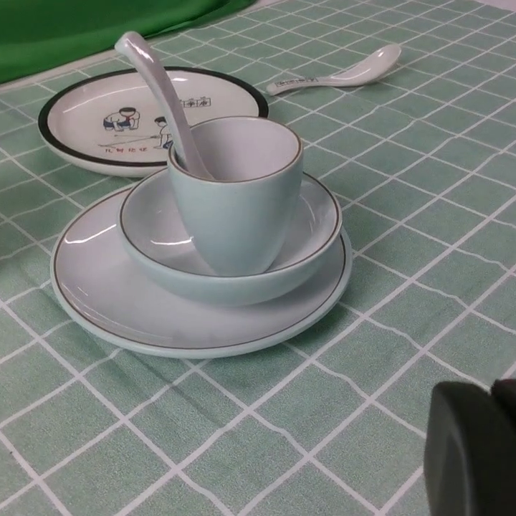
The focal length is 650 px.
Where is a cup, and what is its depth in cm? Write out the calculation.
Position in the image: (236, 206)
Opposite edges: (174, 196), (298, 196)
Size in the image = 298 - 174 = 124 px
Physical size ≈ 6.6 cm
Distance = focal length × physical size / size in the image = 650 × 6.6 / 124 = 34.6 cm
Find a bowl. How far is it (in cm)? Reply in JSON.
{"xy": [154, 223], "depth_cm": 38.2}
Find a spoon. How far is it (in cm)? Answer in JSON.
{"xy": [373, 67], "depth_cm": 62.4}
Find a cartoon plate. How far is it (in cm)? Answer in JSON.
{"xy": [102, 127], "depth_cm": 55.6}
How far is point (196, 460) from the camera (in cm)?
29.9
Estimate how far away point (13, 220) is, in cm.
45.5
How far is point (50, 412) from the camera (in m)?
0.322
